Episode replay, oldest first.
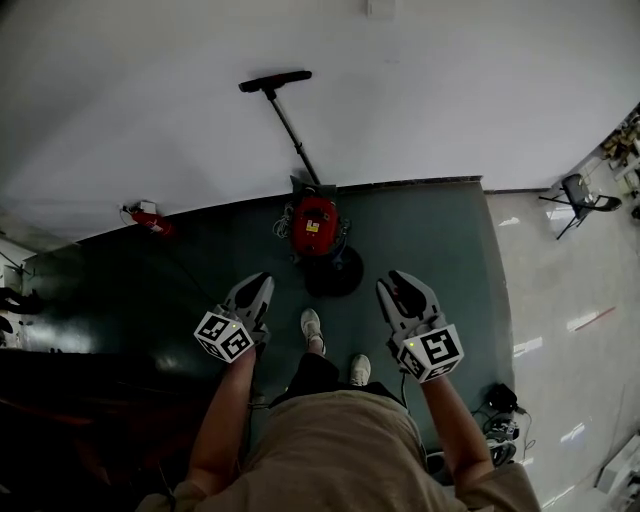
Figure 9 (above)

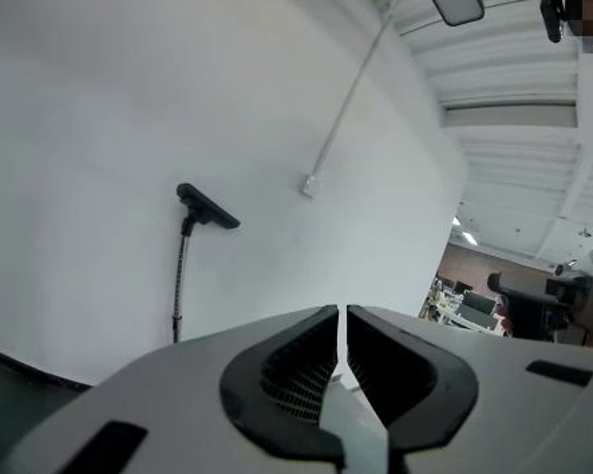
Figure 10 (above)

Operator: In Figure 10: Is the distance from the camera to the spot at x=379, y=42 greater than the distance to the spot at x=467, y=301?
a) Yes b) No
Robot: b
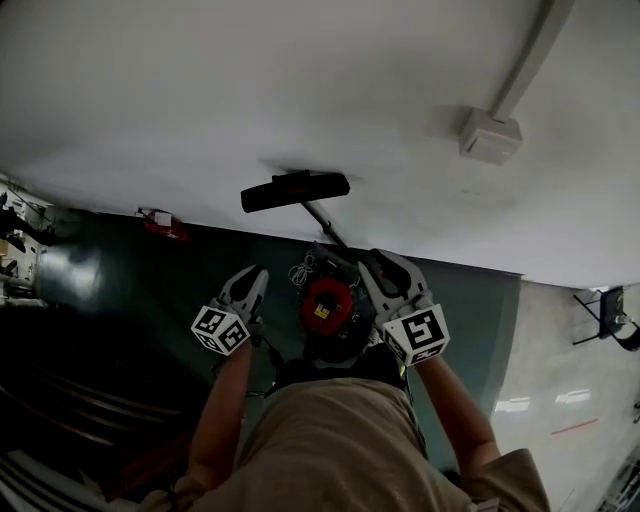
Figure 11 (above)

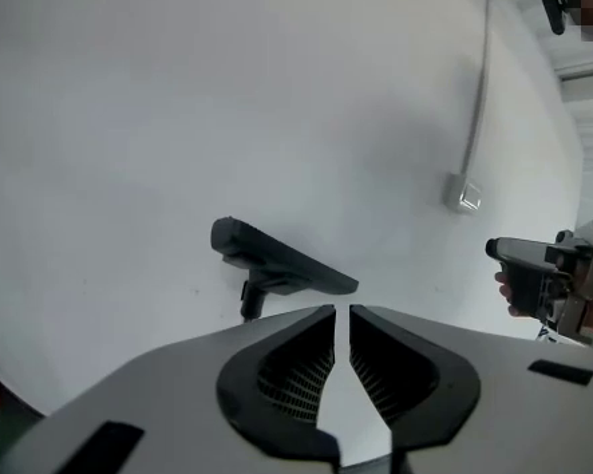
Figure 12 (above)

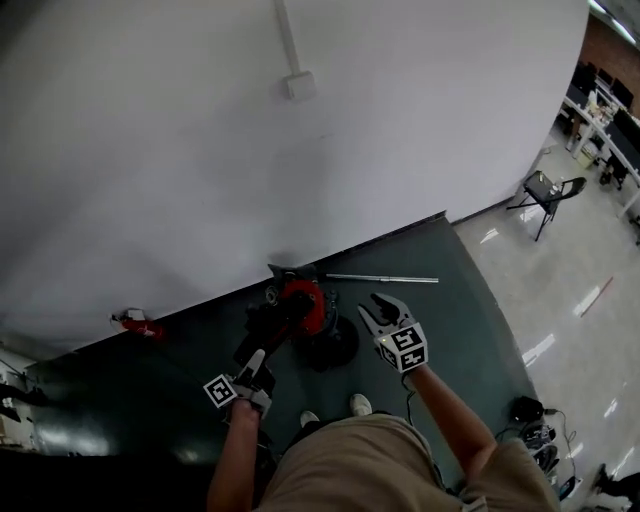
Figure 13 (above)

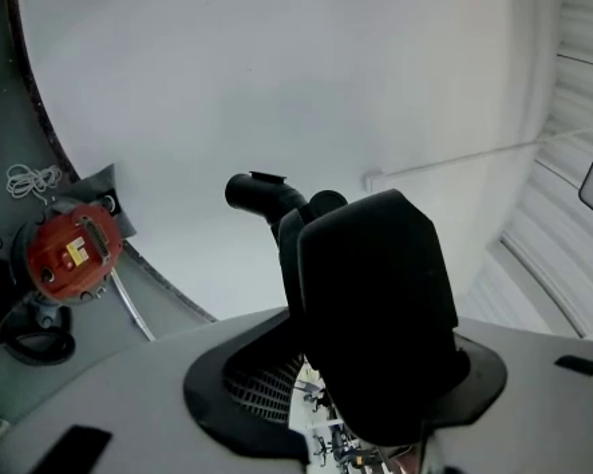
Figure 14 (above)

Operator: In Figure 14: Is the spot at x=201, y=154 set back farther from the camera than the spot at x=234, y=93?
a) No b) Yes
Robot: b
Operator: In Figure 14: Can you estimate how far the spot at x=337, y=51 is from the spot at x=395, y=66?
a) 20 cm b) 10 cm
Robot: a
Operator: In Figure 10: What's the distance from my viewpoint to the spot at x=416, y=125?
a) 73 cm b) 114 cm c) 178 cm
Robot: b
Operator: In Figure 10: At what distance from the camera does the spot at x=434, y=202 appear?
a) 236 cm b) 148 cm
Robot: b
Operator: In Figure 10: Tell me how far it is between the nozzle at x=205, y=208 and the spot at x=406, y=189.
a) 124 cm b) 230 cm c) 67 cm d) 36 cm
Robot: a
